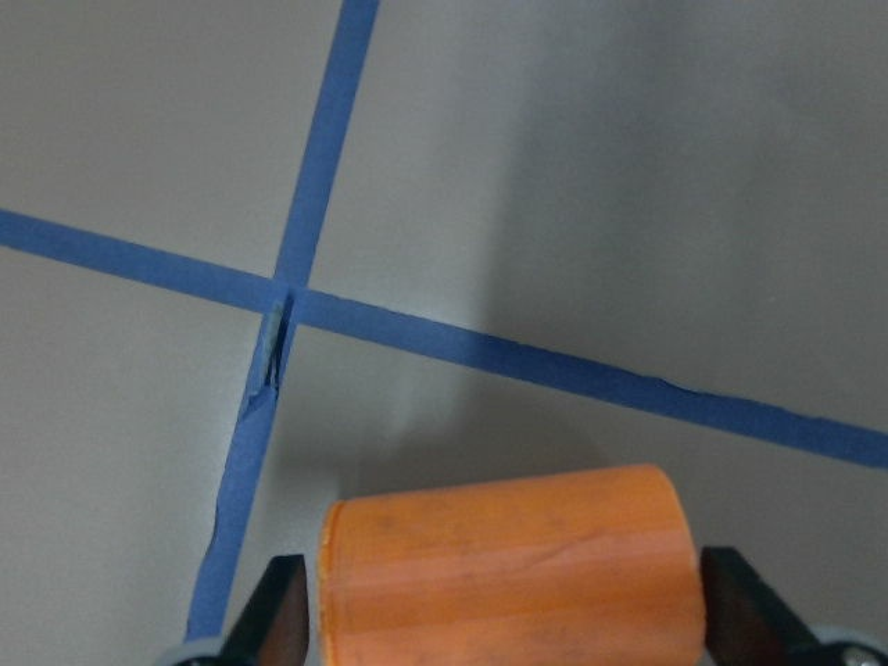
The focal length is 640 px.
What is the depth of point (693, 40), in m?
0.176
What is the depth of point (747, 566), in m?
0.133
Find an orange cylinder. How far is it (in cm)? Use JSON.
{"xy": [508, 547], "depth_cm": 13.9}
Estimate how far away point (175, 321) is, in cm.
18.1
